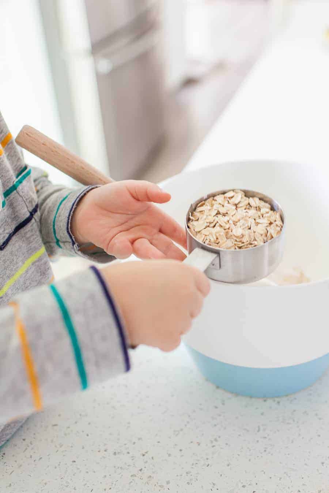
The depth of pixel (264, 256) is 55 cm.
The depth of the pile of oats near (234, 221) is 59 cm.
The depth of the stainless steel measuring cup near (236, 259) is 53 cm.
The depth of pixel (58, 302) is 44 cm.
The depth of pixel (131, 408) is 58 cm.
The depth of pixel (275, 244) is 56 cm.
